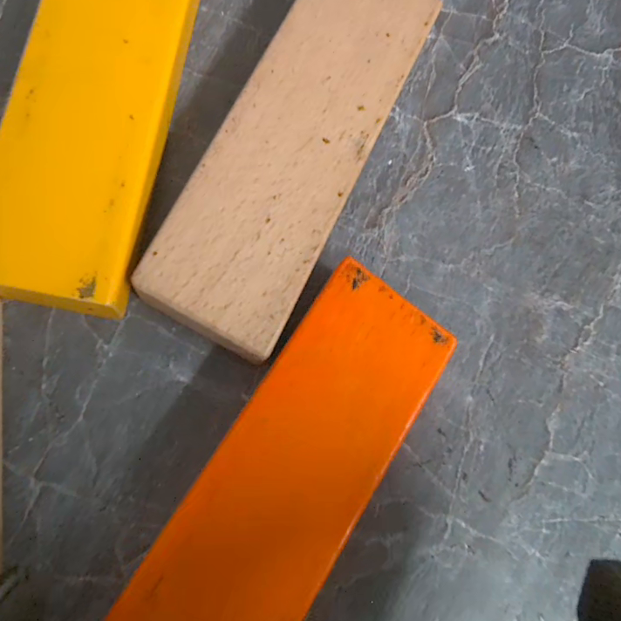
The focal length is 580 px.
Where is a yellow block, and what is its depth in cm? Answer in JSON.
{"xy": [82, 135], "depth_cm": 11.4}
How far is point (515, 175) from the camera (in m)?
0.146
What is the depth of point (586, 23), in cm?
16.1
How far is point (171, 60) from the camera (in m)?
0.121
